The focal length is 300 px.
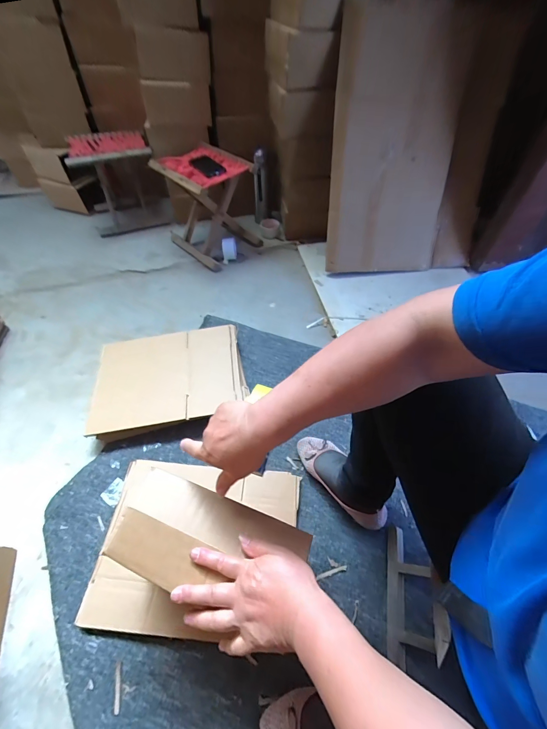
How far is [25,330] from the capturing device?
1046 millimetres

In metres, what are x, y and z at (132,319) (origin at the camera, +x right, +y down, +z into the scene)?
(-0.499, -0.159, 1.059)

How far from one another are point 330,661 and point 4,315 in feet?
4.537

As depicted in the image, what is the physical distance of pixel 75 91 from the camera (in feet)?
4.080

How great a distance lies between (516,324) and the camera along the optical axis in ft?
0.755

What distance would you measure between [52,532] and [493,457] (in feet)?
2.692

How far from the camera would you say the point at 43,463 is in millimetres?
743

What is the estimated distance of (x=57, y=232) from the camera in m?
1.458

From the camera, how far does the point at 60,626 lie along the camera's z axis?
530 millimetres

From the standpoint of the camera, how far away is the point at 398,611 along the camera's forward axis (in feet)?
1.811

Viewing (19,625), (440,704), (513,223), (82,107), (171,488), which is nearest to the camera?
(440,704)

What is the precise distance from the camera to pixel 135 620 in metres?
0.522

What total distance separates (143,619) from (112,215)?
157.2cm

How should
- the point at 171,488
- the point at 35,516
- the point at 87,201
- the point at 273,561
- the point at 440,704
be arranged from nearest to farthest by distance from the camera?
the point at 440,704 < the point at 273,561 < the point at 171,488 < the point at 35,516 < the point at 87,201

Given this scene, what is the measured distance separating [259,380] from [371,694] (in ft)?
2.201

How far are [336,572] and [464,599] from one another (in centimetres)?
35.6

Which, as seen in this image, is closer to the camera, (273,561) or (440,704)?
(440,704)

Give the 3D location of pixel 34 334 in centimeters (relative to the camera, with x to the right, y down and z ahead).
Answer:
(-82.0, -10.4, 102.8)

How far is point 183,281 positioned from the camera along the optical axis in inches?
45.82

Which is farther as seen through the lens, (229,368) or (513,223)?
(513,223)

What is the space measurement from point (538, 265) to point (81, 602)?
0.808 metres

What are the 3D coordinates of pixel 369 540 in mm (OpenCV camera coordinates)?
(198, 364, 620)

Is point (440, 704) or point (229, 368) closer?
point (440, 704)
